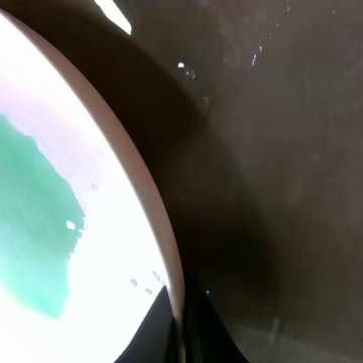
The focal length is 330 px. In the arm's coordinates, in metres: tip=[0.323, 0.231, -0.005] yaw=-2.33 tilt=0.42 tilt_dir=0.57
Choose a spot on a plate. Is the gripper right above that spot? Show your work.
Plate: pixel (95, 263)
Going straight down, the gripper lands at: (187, 291)
Error right in the image ≈ -0.035 m
Error up in the image ≈ 0.000 m
Image right, in the arm's axes = (cos(yaw), sin(yaw)) = (cos(-2.33), sin(-2.33)) = (-0.688, -0.725)
Image up, in the arm's axes = (-sin(yaw), cos(yaw)) = (0.725, -0.688)
Move = error right · image right + error up · image up = -0.035 · (-0.688, -0.725) + 0.000 · (0.725, -0.688) = (0.024, 0.025) m
Goal = tip + move = (0.323, 0.231) + (0.024, 0.025) = (0.347, 0.256) m
Length of the move = √(0.024² + 0.025²) = 0.035 m
Lined up (within 0.02 m)? 0.035 ≥ 0.02, so no
